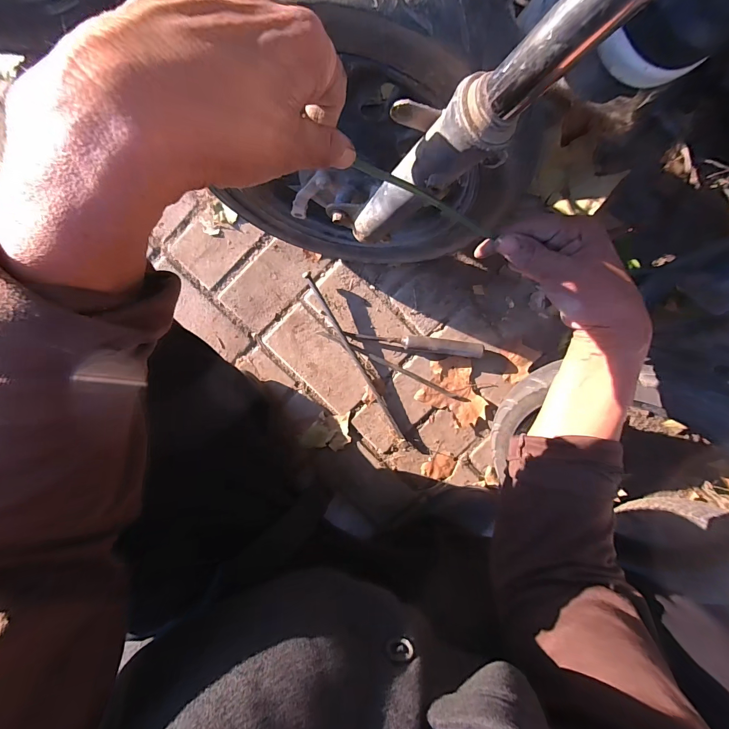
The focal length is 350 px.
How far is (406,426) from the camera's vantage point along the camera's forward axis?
615 millimetres

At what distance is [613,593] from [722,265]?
1.388ft

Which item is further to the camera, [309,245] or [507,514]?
[309,245]

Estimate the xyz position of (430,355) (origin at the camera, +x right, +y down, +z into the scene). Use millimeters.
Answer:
(112, -15, 587)

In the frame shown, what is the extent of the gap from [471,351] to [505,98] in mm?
418

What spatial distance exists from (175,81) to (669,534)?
782 mm

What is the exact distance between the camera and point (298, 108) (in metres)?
0.153

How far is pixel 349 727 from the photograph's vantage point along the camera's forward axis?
5.66 inches

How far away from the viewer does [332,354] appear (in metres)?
0.584

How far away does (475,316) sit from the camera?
58.4cm

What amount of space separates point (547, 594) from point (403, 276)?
45.0 centimetres

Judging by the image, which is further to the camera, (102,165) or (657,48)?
(657,48)

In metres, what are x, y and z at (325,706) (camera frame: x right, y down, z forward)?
(-0.017, 0.145, 0.148)

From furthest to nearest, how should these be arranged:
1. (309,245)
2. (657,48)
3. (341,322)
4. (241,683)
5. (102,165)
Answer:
(341,322) → (309,245) → (657,48) → (241,683) → (102,165)

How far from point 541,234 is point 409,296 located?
0.301 metres

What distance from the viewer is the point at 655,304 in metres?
0.600

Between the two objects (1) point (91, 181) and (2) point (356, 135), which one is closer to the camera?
(1) point (91, 181)

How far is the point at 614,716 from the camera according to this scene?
205 millimetres

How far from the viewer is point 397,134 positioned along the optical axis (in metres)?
0.316

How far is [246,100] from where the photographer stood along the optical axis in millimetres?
127

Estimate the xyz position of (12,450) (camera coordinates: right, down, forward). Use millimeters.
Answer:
(-140, 34, 139)

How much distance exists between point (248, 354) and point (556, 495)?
47.3cm

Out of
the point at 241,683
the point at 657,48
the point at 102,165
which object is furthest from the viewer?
the point at 657,48
